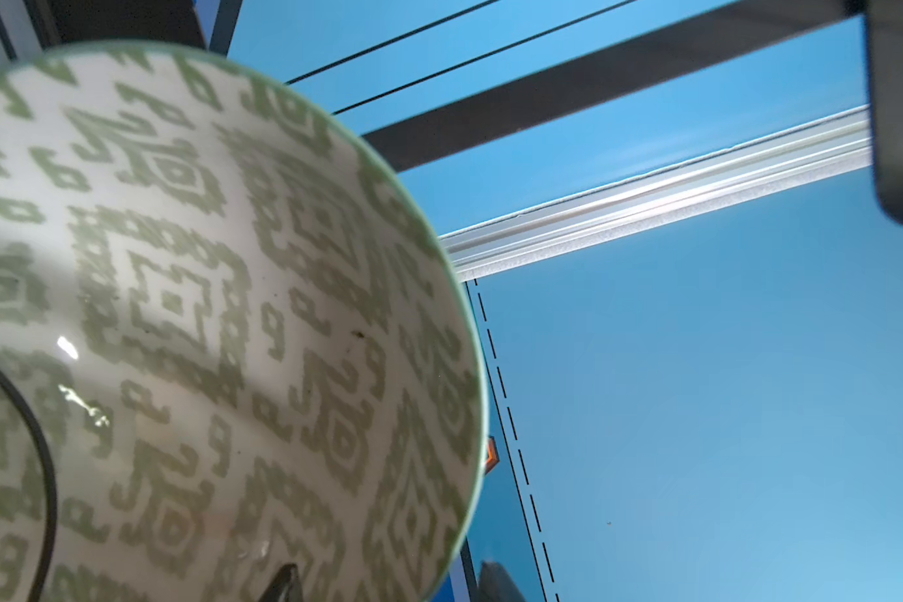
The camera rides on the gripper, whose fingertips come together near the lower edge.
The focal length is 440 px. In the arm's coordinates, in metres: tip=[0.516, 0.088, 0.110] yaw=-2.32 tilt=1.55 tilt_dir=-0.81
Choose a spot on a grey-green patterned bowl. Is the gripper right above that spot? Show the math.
Grey-green patterned bowl: pixel (127, 215)
Spot straight below the gripper: (359, 597)
Error right in the image ≈ -0.081 m
Error up in the image ≈ 0.043 m
Image right, in the arm's axes = (cos(yaw), sin(yaw)) = (cos(-2.32), sin(-2.32)) = (-0.681, -0.732)
Image up, in the arm's axes = (-sin(yaw), cos(yaw)) = (0.732, -0.681)
Move = error right × image right + error up × image up = -0.081 × (-0.681, -0.732) + 0.043 × (0.732, -0.681) = (0.087, 0.030) m
New position = tip + move = (0.516, 0.088) + (0.087, 0.030) = (0.603, 0.118) m
Distance to move = √(0.087² + 0.030²) = 0.092 m
Lined up (within 0.02 m)? 0.092 ≥ 0.02, so no
